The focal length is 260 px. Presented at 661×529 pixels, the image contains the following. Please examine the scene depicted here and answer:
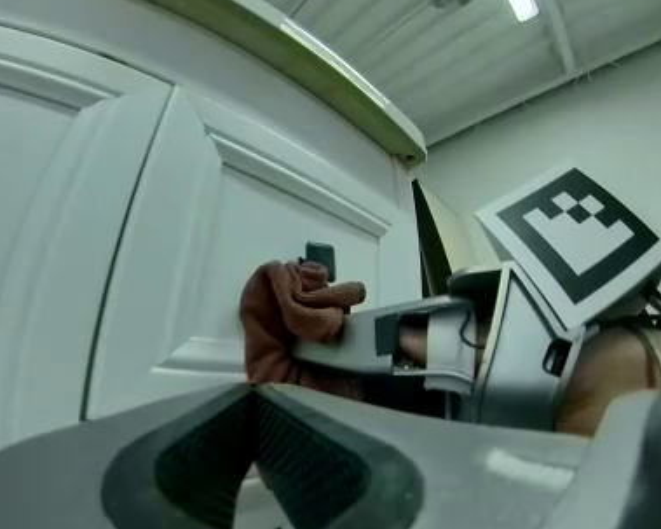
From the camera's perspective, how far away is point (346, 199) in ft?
0.864

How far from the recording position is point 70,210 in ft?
0.293

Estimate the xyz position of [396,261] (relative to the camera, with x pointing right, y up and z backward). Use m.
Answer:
(0.079, 0.004, -0.324)

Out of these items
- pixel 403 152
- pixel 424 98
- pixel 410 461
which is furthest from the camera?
pixel 424 98

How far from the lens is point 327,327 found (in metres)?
0.137

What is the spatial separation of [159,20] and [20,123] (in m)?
0.156

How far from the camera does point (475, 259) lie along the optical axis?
2.362 m

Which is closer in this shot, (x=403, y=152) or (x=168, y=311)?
(x=168, y=311)

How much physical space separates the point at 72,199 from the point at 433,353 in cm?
19.5

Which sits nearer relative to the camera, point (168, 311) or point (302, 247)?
point (168, 311)

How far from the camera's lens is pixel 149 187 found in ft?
0.408

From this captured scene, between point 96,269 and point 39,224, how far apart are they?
4.0cm

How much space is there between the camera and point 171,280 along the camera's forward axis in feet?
0.423

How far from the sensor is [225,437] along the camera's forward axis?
0.267 ft

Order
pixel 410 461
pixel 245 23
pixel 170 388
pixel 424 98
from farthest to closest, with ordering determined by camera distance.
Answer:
1. pixel 424 98
2. pixel 245 23
3. pixel 170 388
4. pixel 410 461

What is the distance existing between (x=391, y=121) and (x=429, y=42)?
2.388 meters

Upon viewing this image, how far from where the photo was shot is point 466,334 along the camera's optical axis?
0.376 ft

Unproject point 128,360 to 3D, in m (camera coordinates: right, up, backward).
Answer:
(-0.100, -0.052, -0.104)

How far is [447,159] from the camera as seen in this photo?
2.707 metres

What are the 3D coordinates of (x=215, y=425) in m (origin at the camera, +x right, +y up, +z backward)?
(-0.036, -0.056, -0.076)

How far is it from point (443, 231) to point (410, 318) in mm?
2001

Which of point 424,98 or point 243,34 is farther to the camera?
point 424,98

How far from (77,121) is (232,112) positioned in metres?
0.116
